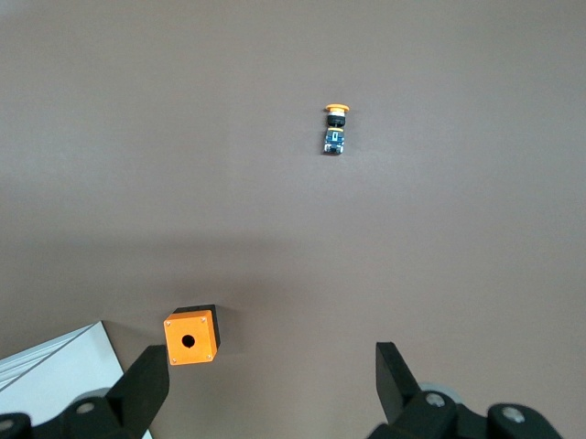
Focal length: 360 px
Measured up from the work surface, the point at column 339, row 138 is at 2.8 cm.
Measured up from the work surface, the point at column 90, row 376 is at 8.8 cm.
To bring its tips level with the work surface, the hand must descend 46.3 cm.
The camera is 62.1 cm above the work surface.
